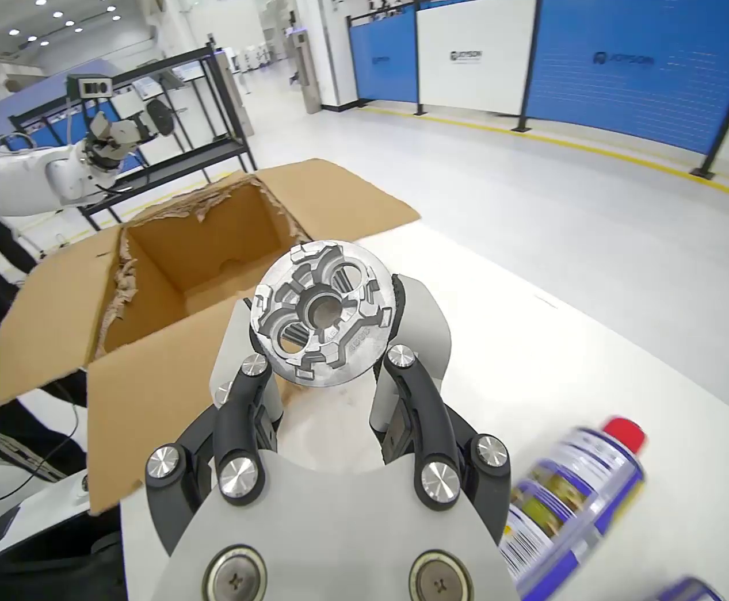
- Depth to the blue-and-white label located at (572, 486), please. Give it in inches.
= 7.8
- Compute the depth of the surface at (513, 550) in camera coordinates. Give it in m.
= 0.181
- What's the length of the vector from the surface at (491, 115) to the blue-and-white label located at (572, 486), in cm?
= 370.4
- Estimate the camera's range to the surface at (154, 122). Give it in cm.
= 46.5
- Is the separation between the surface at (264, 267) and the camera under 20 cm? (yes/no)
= no
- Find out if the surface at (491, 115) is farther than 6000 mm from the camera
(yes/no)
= no
